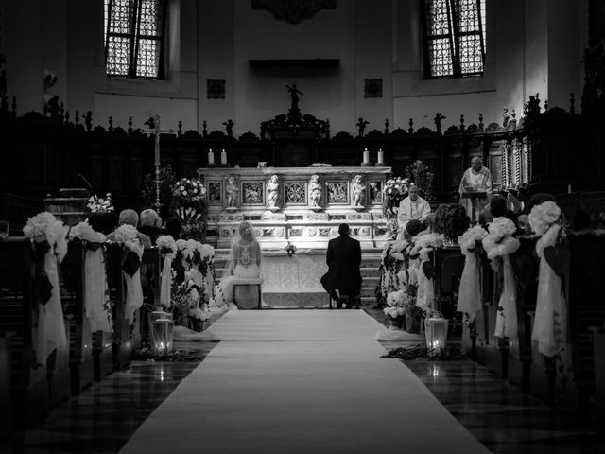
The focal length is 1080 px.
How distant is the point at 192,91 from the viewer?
27734mm

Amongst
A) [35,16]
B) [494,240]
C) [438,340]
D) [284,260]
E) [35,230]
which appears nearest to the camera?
[35,230]

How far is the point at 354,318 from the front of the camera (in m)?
15.7

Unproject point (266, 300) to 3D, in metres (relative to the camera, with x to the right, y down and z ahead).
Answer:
(-0.67, 1.34, 19.77)

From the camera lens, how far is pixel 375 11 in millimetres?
27969

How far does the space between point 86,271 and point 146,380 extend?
0.99 metres

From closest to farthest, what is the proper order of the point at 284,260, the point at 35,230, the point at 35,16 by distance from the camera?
1. the point at 35,230
2. the point at 284,260
3. the point at 35,16

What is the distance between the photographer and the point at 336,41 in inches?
1107

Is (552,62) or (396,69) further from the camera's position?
(396,69)

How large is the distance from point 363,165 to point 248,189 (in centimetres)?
242

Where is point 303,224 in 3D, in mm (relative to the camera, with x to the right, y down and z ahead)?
(28, -47, 21547)

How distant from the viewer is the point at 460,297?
9.72 metres

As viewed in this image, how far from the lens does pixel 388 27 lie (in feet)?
91.9

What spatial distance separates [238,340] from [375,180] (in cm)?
1037

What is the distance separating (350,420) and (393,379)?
6.66 feet

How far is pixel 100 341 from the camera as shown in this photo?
8.78m

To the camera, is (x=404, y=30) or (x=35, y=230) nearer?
(x=35, y=230)

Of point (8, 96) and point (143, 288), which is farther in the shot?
point (8, 96)

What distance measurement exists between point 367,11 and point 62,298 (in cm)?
1922

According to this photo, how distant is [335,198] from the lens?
2200 cm

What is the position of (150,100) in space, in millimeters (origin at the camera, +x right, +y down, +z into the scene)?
(-3845, -3199, 27406)

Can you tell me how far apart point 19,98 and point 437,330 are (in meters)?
15.6

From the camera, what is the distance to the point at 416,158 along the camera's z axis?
82.2ft
